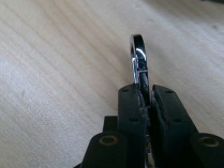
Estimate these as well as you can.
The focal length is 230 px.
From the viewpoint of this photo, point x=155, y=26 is 11.9 cm away.
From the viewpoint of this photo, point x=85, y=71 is 12.0 cm away.
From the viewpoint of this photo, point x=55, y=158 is 12.0 cm away.
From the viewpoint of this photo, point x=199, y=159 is 6.3 cm away.
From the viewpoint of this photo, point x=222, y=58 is 11.7 cm away.
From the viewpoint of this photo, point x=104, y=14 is 12.0 cm away.
